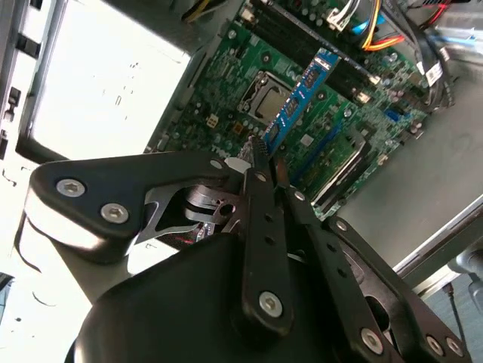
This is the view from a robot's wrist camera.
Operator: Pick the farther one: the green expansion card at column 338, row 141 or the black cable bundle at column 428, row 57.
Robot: The green expansion card
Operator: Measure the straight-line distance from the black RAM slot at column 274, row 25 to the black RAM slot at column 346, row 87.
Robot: 103 millimeters
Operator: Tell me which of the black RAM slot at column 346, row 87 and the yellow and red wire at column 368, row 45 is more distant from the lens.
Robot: The black RAM slot
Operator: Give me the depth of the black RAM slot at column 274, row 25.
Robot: 298 millimeters
